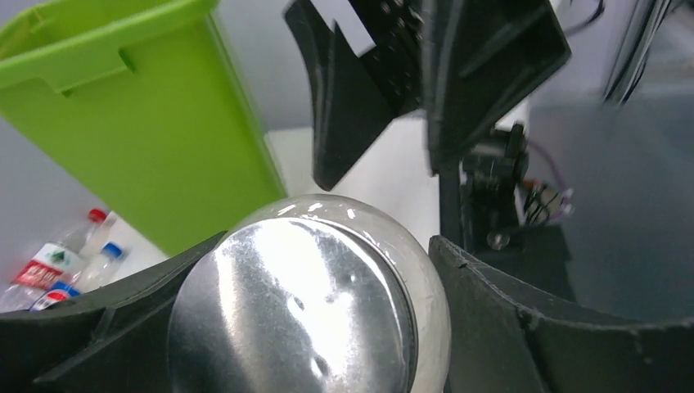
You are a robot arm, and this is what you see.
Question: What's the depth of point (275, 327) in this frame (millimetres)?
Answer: 72

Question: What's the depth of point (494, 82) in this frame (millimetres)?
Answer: 149

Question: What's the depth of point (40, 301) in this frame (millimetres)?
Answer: 564

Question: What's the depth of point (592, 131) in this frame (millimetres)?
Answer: 630

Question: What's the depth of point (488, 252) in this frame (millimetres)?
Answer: 507

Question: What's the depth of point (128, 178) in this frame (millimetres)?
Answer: 473

